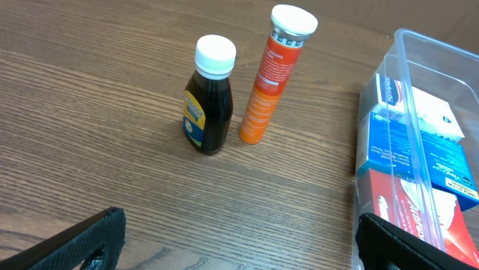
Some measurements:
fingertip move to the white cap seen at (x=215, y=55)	Left by 1.7 centimetres, up by 4.7 centimetres, forward by 10.9 centimetres.
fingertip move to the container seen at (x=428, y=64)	Right by 25.4 centimetres, up by 1.5 centimetres, forward by 26.3 centimetres.
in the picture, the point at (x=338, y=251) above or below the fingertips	Below.
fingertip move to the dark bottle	Left by 2.5 centimetres, up by 1.0 centimetres, forward by 12.0 centimetres.
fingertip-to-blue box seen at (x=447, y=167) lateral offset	Right by 22.2 centimetres.
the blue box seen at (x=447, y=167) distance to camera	25.7 centimetres.
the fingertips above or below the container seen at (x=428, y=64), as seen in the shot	Below.
